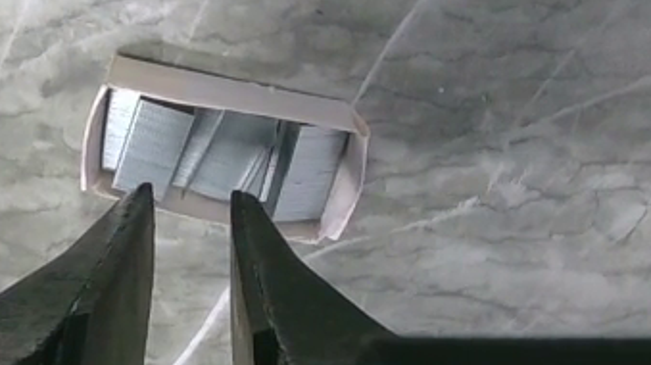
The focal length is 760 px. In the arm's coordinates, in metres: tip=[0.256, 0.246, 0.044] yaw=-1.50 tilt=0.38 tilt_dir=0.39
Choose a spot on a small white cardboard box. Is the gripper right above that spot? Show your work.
Small white cardboard box: at (173, 85)
Spot straight below the gripper: (207, 135)
Error right in the picture ~ -0.008 m
Error up in the picture ~ 0.011 m
Picture right, in the arm's axes = (cos(yaw), sin(yaw)) = (cos(-1.50), sin(-1.50)) = (0.071, -0.997)
Picture up, in the arm's axes = (-sin(yaw), cos(yaw)) = (0.997, 0.071)
Move = error right * picture right + error up * picture up = -0.008 * (0.071, -0.997) + 0.011 * (0.997, 0.071) = (0.010, 0.009) m
Target = tip + move = (0.256, 0.246) + (0.010, 0.009) = (0.266, 0.255) m
Distance to move = sqrt(0.010**2 + 0.009**2) = 0.013 m
Lined up (within 0.02 m)? 0.013 < 0.02, so yes
